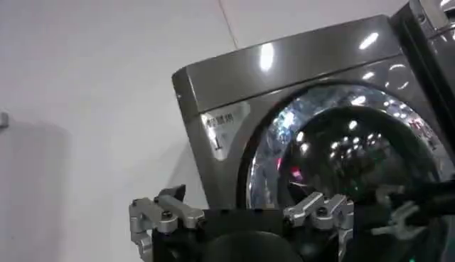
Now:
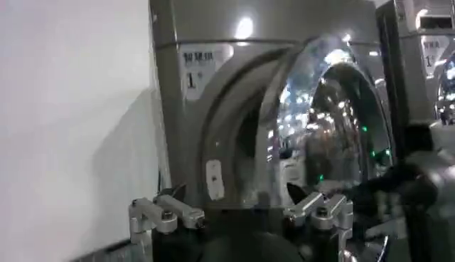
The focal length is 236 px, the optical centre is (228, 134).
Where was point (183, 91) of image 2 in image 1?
[213, 153]
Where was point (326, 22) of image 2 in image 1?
[335, 52]
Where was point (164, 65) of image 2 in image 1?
[194, 134]
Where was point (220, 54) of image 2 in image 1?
[239, 113]
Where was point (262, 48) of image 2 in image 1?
[276, 96]
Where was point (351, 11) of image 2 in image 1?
[359, 32]
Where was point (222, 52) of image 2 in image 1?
[240, 110]
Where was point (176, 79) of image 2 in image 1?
[205, 144]
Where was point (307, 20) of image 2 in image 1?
[314, 57]
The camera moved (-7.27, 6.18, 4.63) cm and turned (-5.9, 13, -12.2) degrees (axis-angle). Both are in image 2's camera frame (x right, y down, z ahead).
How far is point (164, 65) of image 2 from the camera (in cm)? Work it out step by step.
In image 1: (194, 134)
Lens distortion: small
Corrected for the turn = (194, 134) rotated by (5.9, -13, 12.2) degrees = (140, 95)
Disparity in y = 95 - 65 = 30 px
Pixels from centre = 95 - 134 = -39 px
Depth = (focal length * move down - pixels from centre * move ahead) / disparity = (236 * 6.18 - (-39) * 4.63) / 30 = (1458.48 - (-180.57)) / 30 = 1639.05 / 30 = 54.6 cm
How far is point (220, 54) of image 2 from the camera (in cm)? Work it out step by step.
In image 1: (239, 113)
Lens distortion: small
Corrected for the turn = (239, 113) rotated by (5.9, -13, 12.2) degrees = (192, 85)
Disparity in y = 85 - 54 = 31 px
Pixels from centre = 85 - 134 = -49 px
Depth = (focal length * move down - pixels from centre * move ahead) / disparity = (236 * 6.18 - (-49) * 4.63) / 31 = (1458.48 - (-226.87)) / 31 = 1685.35 / 31 = 54.4 cm
